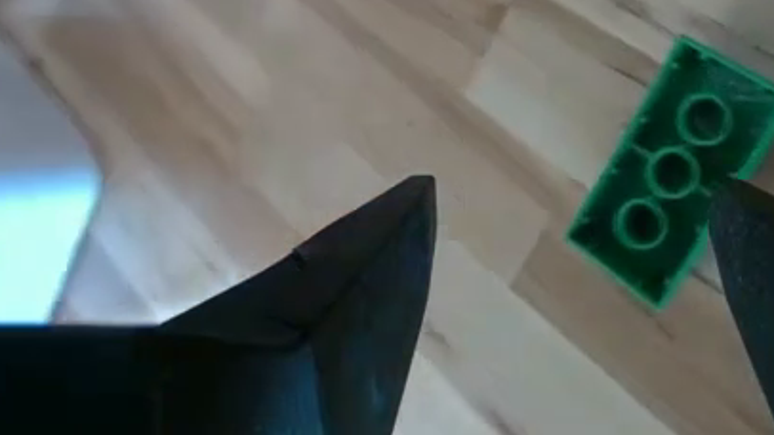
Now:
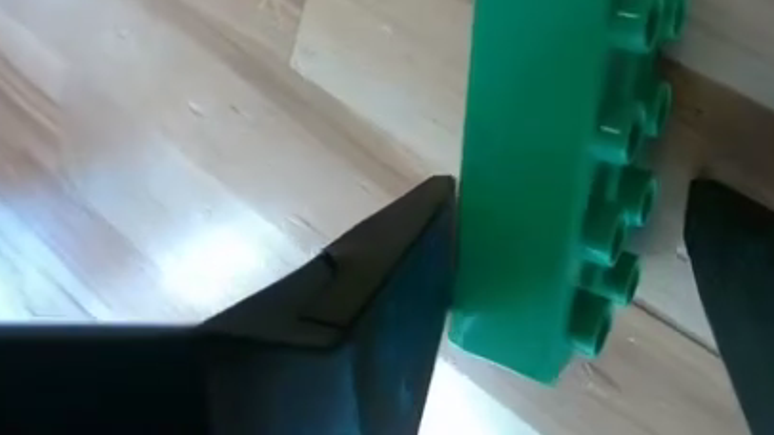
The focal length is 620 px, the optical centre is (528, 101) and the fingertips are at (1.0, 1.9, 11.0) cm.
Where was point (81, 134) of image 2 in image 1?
[263, 132]
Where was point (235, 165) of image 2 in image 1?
[399, 165]
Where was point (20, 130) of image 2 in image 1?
[206, 125]
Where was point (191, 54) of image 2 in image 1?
[383, 80]
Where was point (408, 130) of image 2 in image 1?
[551, 150]
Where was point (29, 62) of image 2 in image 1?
[235, 73]
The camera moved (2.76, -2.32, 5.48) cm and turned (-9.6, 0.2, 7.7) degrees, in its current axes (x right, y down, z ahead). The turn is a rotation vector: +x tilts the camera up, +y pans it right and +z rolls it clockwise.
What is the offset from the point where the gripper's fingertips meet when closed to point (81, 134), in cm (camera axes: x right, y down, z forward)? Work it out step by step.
Match in image 1: (263, 132)
Lens distortion: small
With the camera's turn undone = (263, 132) rotated by (9.6, -0.2, -7.7) degrees = (260, 64)
Shift in x = 260 − 81 = 179 px
Pixels from centre = 260 − 528 = -268 px
Depth = (focal length × move right − pixels from centre × move ahead) ÷ shift = (620 × 2.76 − (-268) × 5.48) ÷ 179 = (1711.2 − (-1468.64)) ÷ 179 = 3179.84 ÷ 179 = 17.8 cm
Right of the camera ≈ -13.0 cm
Down from the camera ≈ 1.0 cm
From the fingertips = (right, down, depth) − fingertips = (-13.0, 1.0, 17.8) − (1.0, 1.9, 11.0) = (-14.0, -0.9, 6.8) cm
Would closing now pinch that exact spot? no
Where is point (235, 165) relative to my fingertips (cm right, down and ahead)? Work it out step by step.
Match in image 1: (399, 165)
Lens distortion: small
With the camera's turn undone = (399, 165) rotated by (9.6, -0.2, -7.7) degrees = (400, 78)
Shift in x = 400 − 235 = 165 px
Pixels from centre = 400 − 528 = -128 px
Depth = (focal length × move right − pixels from centre × move ahead) ÷ shift = (620 × 2.76 − (-128) × 5.48) ÷ 165 = (1711.2 − (-701.44)) ÷ 165 = 2412.64 ÷ 165 = 14.6 cm
Right of the camera = (x − centre x) × depth ÷ focal length = (235 − 528) × 14.6 ÷ 620 = -6.9 cm
Down from the camera = (y − centre y) × depth ÷ focal length = (165 − 101) × 14.6 ÷ 620 = 1.5 cm
From the fingertips = (right, down, depth) − fingertips = (-6.9, 1.5, 14.6) − (1.0, 1.9, 11.0) = (-7.9, -0.4, 3.6) cm
Would closing now pinch that exact spot? no
